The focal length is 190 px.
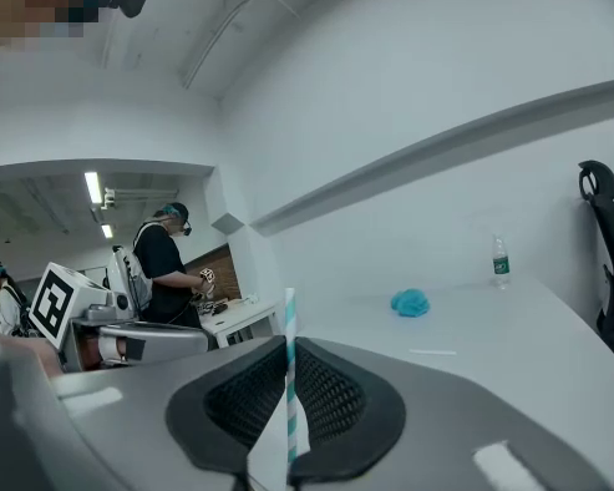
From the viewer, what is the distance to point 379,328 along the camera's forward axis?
0.663m

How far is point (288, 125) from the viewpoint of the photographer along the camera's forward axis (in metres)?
1.267

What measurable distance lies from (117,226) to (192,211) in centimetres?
334.7

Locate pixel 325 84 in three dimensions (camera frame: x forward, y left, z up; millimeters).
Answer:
(1034, -140, 1071)

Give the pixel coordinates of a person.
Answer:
(163, 259)

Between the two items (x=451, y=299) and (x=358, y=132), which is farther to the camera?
(x=358, y=132)

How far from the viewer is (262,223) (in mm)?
1758

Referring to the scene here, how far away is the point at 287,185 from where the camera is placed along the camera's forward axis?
135.2 cm

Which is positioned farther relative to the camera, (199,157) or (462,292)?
(199,157)

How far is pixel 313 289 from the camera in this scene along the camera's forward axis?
1528mm

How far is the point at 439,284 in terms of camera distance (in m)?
0.943

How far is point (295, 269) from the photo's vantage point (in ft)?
5.313

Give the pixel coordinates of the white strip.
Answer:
(426, 352)

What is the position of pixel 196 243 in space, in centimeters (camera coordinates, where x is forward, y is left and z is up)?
(278.7, 181.1, 3.5)

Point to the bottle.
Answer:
(498,262)

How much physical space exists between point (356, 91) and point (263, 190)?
3.274ft

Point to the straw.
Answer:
(289, 344)

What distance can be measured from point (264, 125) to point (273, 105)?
0.180m

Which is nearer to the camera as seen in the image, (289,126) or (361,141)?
(361,141)

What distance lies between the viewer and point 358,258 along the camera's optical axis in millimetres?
1247

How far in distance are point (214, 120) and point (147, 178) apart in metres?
2.439
